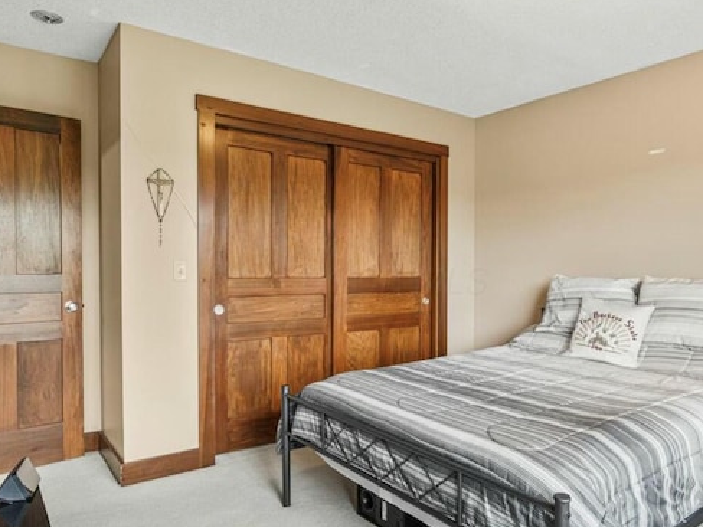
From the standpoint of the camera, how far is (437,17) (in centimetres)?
272

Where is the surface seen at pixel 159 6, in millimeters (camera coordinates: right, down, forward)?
(-950, -1282, 2713)

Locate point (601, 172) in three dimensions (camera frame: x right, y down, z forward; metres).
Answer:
(1.74, -0.64, 3.47)

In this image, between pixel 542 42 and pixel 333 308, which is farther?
pixel 333 308

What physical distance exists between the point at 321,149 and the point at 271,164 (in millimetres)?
420

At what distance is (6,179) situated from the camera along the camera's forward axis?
3.14 metres

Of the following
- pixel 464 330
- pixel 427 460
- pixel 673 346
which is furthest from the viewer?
pixel 464 330

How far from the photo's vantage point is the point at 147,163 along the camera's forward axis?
117 inches

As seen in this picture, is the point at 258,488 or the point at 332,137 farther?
the point at 332,137

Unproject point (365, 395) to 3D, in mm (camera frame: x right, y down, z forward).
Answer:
(63, 570, 2212)

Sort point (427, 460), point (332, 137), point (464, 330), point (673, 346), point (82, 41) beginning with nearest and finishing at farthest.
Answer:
1. point (427, 460)
2. point (673, 346)
3. point (82, 41)
4. point (332, 137)
5. point (464, 330)

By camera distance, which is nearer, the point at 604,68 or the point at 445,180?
the point at 604,68

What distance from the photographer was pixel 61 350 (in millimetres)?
3294

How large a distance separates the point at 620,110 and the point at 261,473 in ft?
10.7

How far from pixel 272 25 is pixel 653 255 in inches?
105

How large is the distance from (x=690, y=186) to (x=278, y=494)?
2.96 meters

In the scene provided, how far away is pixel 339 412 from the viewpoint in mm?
2188

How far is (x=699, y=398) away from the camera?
196cm

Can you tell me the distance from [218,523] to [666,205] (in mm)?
3106

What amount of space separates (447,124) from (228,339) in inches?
98.0

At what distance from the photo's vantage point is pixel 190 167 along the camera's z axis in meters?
3.12

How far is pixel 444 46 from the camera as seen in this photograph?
3.08m

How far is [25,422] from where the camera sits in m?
3.18
